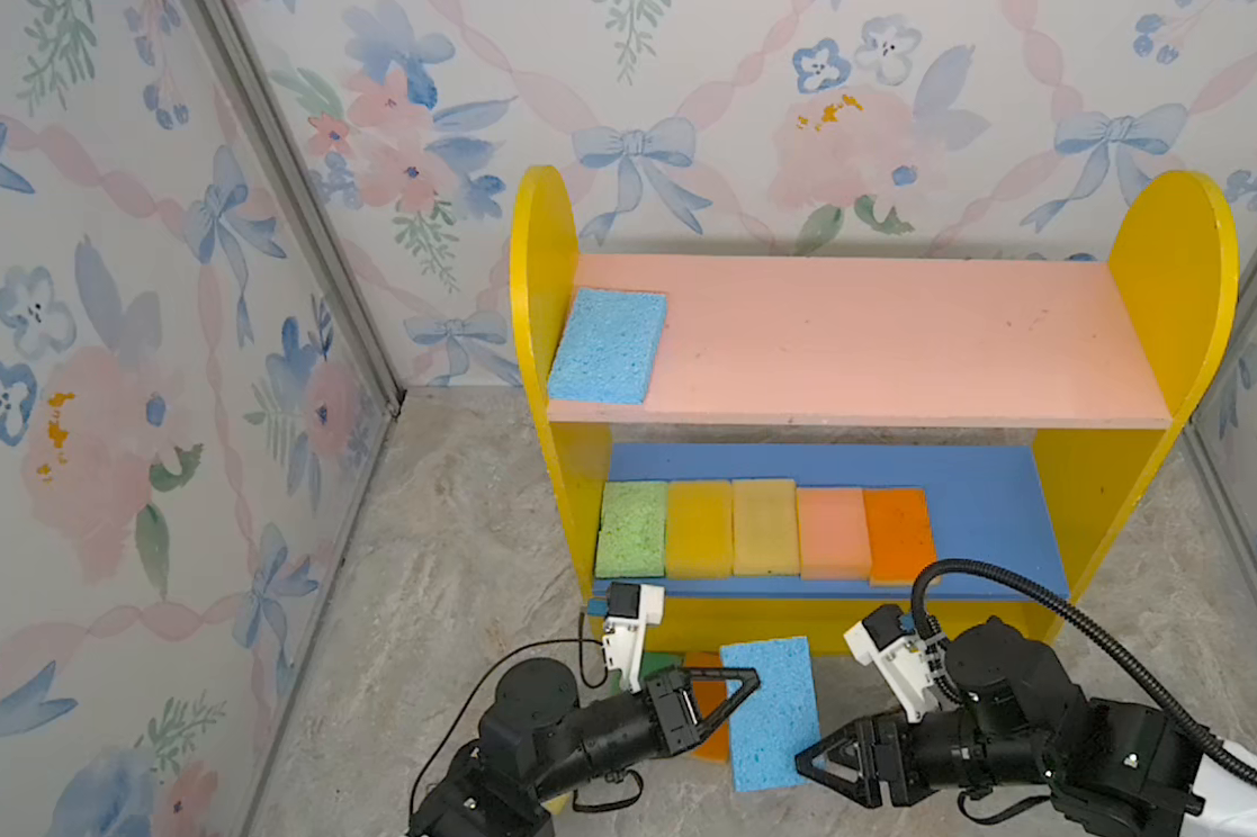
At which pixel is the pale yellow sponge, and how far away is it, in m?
(764, 511), 0.892 m
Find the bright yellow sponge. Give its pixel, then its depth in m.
(700, 540), 0.873 m
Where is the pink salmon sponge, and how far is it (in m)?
(834, 546), 0.859 m
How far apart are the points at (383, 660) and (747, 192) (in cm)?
70.2
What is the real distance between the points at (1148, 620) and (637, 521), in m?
0.615
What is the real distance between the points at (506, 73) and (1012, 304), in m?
0.599
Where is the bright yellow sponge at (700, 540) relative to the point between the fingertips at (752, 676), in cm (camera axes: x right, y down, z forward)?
-5.2, -10.7, 14.9
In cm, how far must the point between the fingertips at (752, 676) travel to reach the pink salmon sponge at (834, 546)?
18.9
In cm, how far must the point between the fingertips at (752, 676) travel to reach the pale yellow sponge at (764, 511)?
21.7
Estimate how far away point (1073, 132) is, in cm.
96.2
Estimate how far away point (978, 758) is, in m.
0.602
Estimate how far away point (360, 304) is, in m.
1.127
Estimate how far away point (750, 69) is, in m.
0.915
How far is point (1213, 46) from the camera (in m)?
0.889
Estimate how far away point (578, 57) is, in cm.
90.4
